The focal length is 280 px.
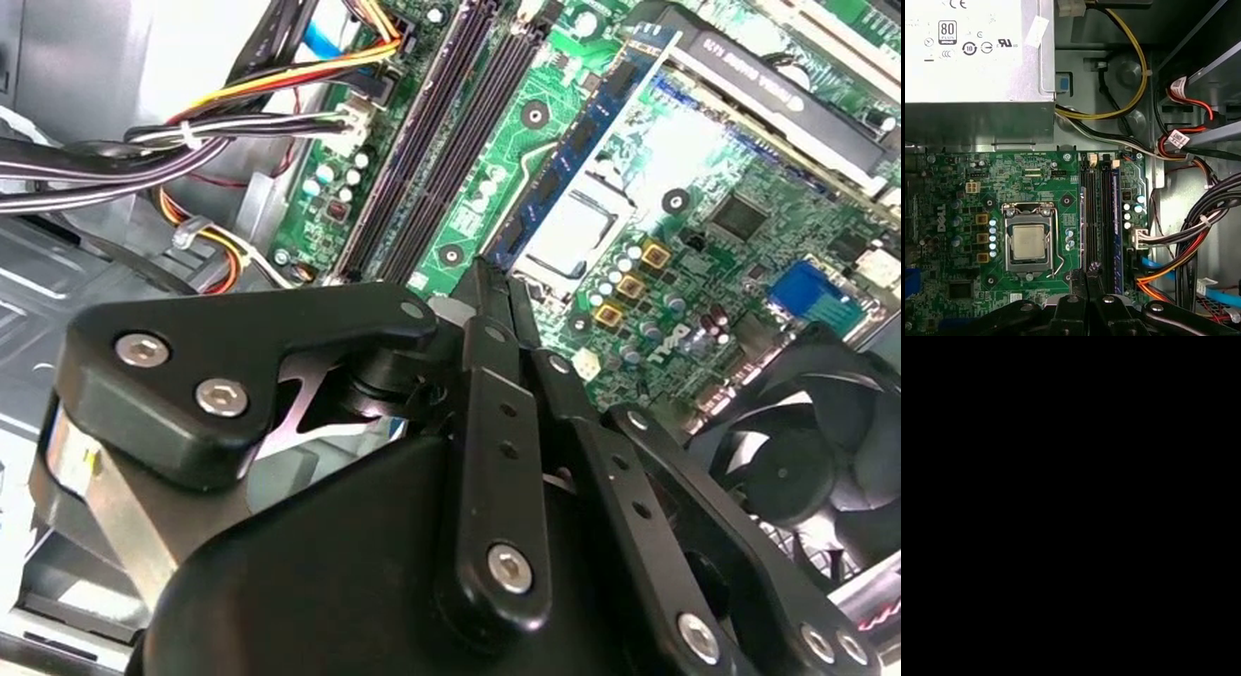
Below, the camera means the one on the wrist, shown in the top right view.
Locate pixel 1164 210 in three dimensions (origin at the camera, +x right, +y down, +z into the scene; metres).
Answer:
(0.098, 0.045, 0.294)

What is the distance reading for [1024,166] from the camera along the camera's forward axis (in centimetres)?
27.2

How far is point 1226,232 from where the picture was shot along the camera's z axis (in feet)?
0.989

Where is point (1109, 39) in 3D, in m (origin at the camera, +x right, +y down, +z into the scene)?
(0.036, -0.125, 0.270)

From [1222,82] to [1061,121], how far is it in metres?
0.148

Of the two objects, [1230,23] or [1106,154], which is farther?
[1106,154]

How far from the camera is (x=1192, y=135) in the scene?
0.209 metres

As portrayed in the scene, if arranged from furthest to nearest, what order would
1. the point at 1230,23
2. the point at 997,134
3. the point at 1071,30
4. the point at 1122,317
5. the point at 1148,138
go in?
the point at 1148,138, the point at 1071,30, the point at 997,134, the point at 1230,23, the point at 1122,317

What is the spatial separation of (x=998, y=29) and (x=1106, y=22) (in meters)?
0.134

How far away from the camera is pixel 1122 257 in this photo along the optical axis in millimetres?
256

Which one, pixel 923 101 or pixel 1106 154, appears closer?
pixel 923 101

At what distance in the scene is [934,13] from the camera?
131 millimetres

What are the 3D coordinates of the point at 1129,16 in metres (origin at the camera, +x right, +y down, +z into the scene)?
(0.047, -0.125, 0.229)

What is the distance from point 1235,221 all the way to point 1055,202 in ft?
0.650

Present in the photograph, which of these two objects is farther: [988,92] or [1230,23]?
[1230,23]

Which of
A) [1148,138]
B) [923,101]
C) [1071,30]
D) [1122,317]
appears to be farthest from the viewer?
[1148,138]

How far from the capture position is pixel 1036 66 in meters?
0.134

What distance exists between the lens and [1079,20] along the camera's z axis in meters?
0.235

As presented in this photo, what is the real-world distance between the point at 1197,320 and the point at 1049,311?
54 millimetres

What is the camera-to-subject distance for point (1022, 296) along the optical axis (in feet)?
0.869

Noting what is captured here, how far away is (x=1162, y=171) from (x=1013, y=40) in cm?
20.7

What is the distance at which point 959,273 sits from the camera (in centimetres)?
26.2

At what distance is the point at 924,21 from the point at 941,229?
19.3 centimetres
